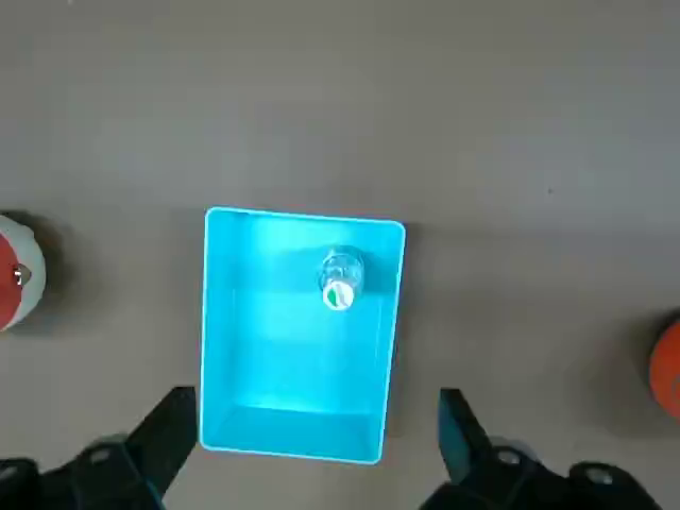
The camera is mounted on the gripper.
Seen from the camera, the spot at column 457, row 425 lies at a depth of 0.113 m.
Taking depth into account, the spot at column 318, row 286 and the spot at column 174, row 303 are 0.219 m apart.
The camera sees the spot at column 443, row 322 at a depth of 0.613 m.
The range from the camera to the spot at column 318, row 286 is 0.609 m.
